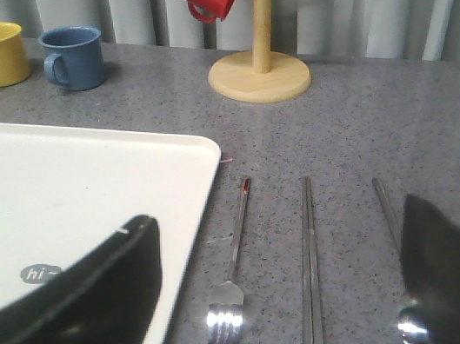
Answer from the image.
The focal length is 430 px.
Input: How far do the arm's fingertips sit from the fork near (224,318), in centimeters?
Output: 22 cm
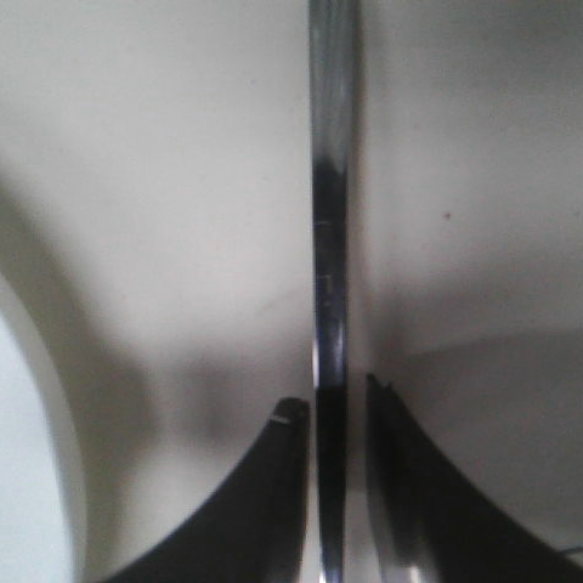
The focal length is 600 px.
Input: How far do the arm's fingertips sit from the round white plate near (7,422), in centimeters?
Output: 8 cm
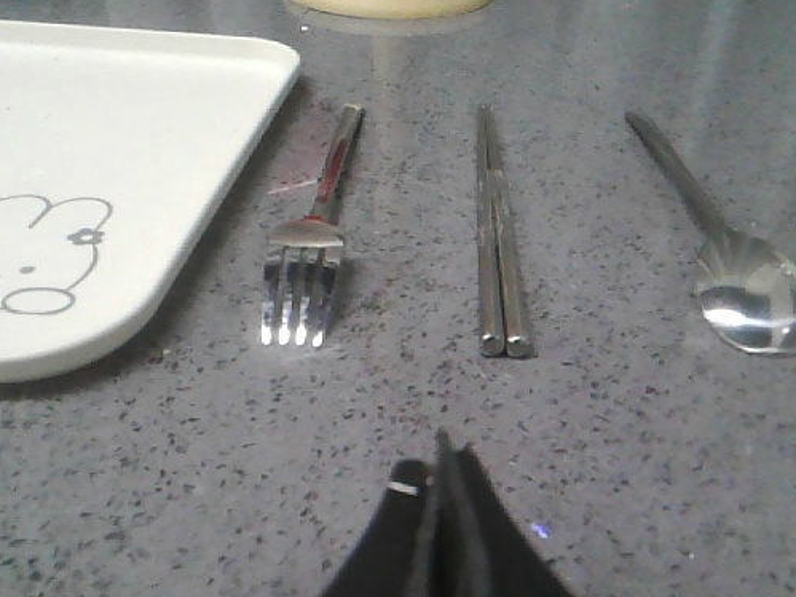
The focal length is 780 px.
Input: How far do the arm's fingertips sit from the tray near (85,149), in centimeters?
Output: 26 cm
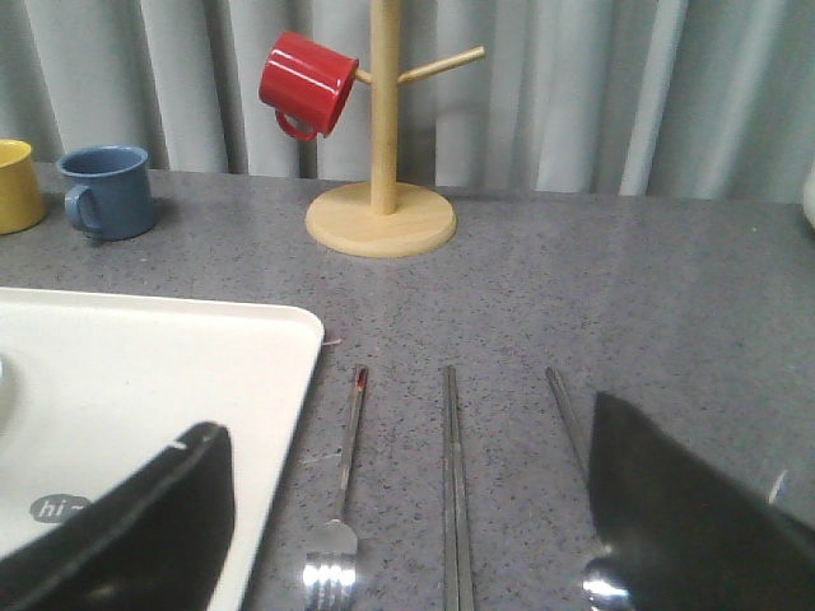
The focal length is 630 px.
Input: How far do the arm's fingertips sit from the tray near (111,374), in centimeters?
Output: 36 cm
